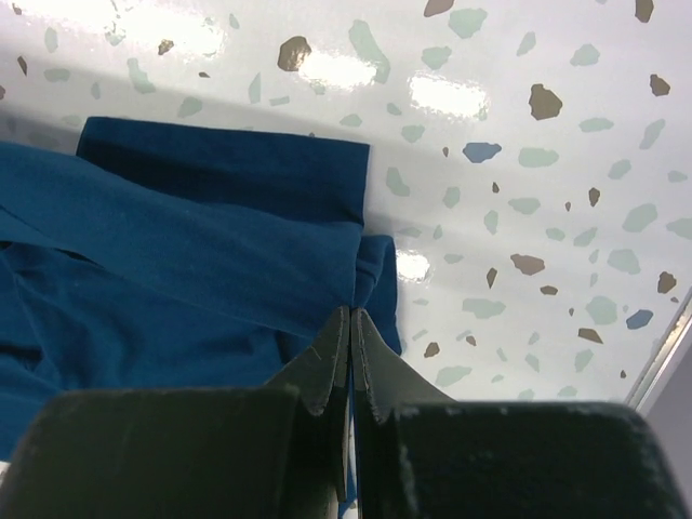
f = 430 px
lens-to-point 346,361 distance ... 9.7 centimetres
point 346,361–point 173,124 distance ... 19.4 centimetres
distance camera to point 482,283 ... 25.7 centimetres
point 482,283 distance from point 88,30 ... 25.6 centimetres
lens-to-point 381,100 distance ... 22.2 centimetres
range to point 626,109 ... 21.7 centimetres
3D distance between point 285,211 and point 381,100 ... 8.0 centimetres
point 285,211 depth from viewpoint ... 24.4 centimetres
